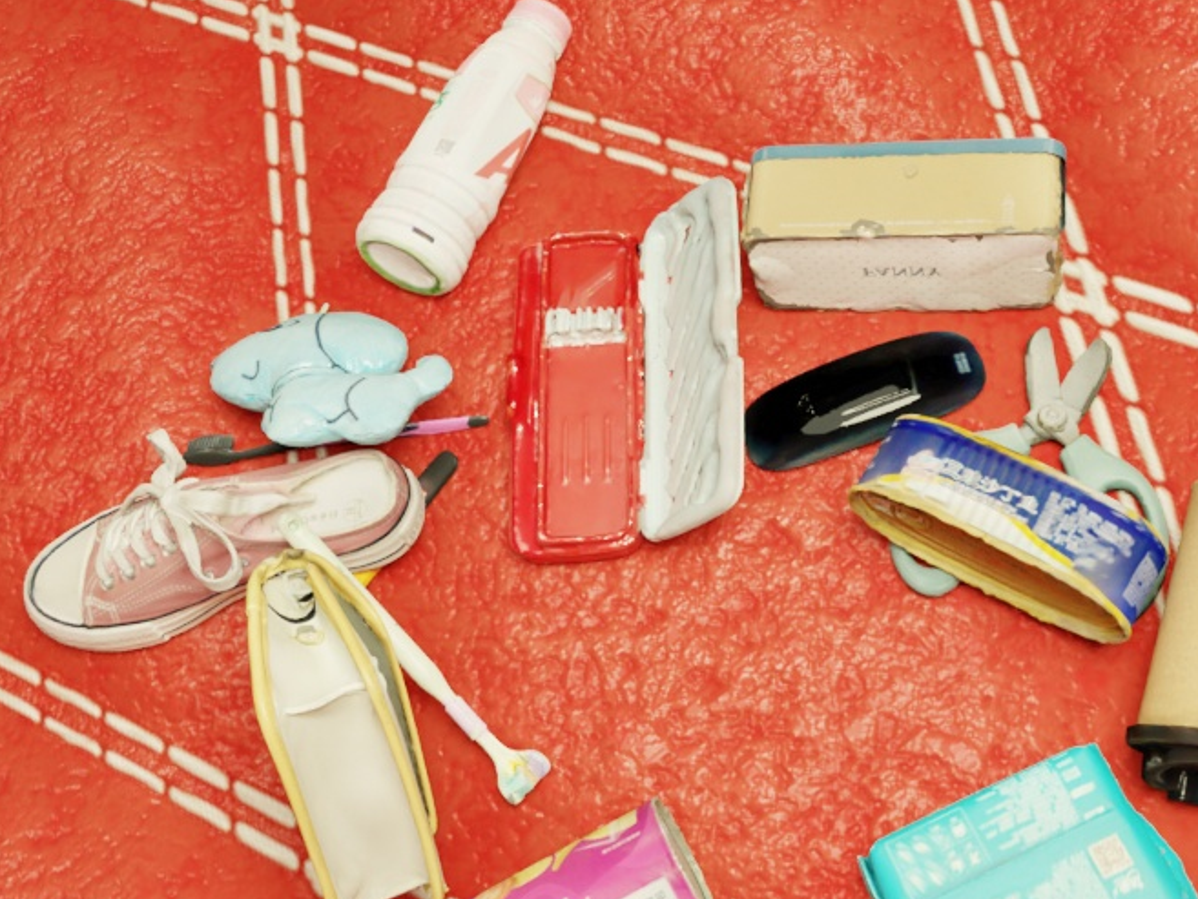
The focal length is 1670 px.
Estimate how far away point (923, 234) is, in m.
0.871
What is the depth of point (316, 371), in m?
0.924
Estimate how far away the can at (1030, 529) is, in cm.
80.6
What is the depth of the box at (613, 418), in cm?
91.9
